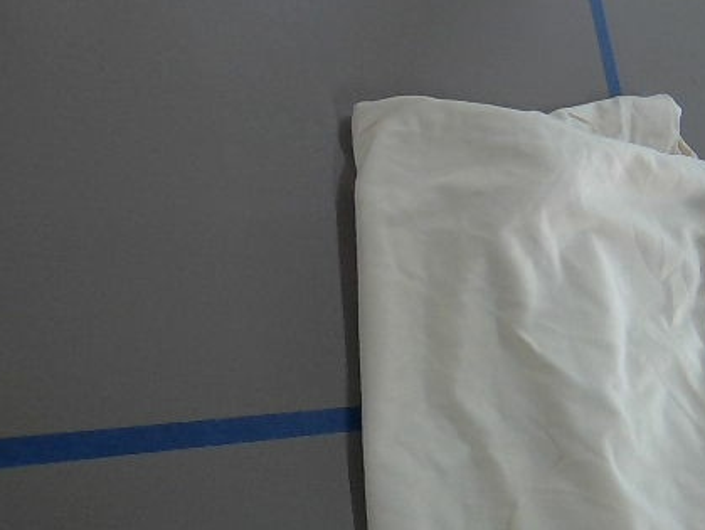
What's the depth to the spot at pixel (268, 527)? Round it. Use a full sentence.
The distance from the camera to the spot at pixel (268, 527) is 32 centimeters.
At what distance from the camera does the spot at pixel (470, 19) appear? Round it. Use a full sentence.
The spot at pixel (470, 19) lies at roughly 42 centimeters from the camera.
Which is farther out, the spot at pixel (2, 111) or the spot at pixel (581, 439)? Use a full sentence.
Between the spot at pixel (2, 111) and the spot at pixel (581, 439), the one lying at greater depth is the spot at pixel (581, 439).
